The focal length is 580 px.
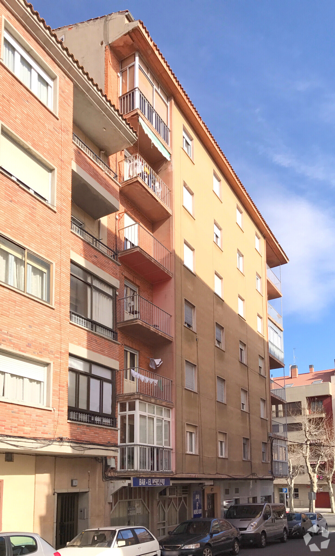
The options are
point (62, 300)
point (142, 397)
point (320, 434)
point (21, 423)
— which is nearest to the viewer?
point (21, 423)

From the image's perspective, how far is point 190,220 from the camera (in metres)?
25.6

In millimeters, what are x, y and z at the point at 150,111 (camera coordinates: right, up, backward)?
(-667, 6641, -22969)

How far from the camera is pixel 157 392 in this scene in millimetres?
21000

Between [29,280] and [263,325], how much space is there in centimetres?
2384

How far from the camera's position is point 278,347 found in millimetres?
39188

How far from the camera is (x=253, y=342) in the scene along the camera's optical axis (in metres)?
33.0

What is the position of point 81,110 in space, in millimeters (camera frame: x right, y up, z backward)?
(-2758, 5397, -18516)

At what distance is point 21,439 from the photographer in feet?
41.7

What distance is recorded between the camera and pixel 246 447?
29781 millimetres

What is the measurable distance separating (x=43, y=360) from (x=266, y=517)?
44.1 feet

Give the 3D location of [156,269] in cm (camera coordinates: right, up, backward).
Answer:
(-41, 33, -2192)

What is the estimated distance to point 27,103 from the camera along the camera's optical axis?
14875 mm

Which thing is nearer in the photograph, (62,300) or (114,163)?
(62,300)

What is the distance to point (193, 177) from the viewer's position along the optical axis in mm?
26625

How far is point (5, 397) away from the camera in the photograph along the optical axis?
1266cm

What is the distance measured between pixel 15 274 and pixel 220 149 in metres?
18.6

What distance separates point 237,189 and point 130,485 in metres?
19.8

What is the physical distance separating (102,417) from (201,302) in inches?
391

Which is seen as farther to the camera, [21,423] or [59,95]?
[59,95]

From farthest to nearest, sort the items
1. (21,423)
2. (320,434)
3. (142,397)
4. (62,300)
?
(320,434)
(142,397)
(62,300)
(21,423)

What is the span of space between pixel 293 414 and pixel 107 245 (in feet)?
150

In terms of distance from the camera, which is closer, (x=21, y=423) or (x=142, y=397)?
(x=21, y=423)
